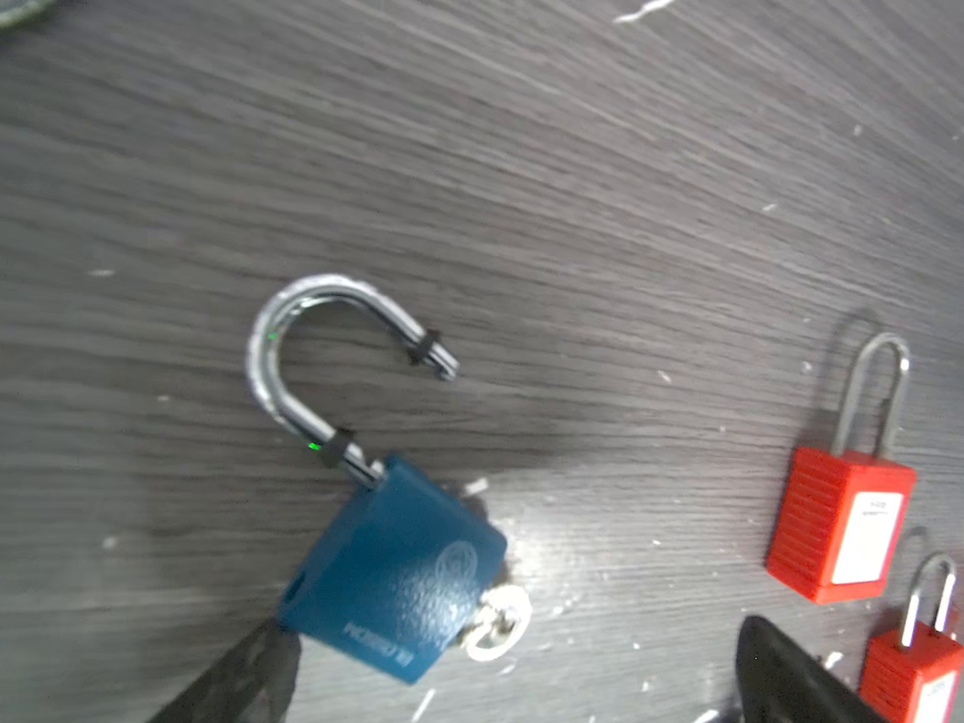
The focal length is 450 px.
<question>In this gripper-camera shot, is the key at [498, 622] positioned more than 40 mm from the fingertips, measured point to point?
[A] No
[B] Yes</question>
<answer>[A]</answer>
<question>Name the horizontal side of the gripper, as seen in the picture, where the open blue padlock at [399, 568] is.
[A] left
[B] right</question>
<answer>[A]</answer>
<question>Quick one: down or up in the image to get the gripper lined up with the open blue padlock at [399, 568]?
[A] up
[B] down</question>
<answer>[A]</answer>
